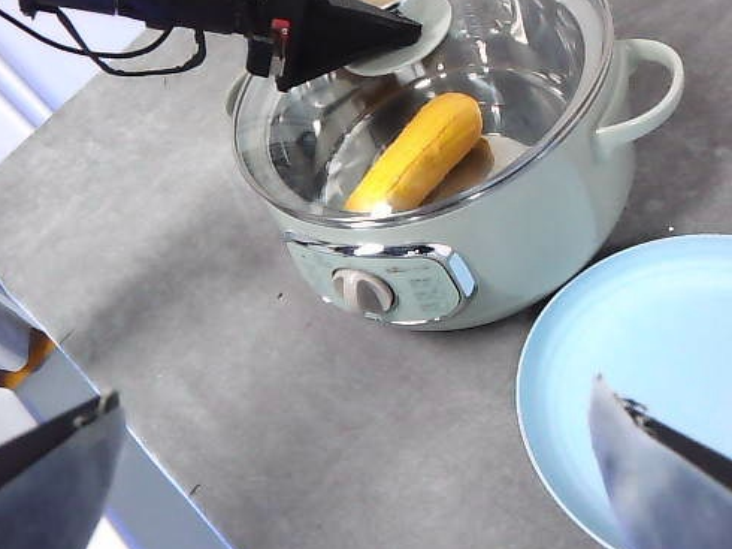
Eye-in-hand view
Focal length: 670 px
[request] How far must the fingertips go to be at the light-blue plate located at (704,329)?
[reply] 33.2 centimeters
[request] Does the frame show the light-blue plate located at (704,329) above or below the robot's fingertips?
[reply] above
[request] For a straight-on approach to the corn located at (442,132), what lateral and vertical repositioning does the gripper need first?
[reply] right 5.5 centimeters; up 0.0 centimeters
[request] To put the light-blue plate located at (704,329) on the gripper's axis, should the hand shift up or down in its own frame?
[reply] down
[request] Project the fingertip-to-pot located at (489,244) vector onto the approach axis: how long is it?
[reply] 24.2 centimeters
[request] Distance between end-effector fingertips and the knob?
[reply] 26.7 centimeters
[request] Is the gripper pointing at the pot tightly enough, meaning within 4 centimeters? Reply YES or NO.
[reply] NO
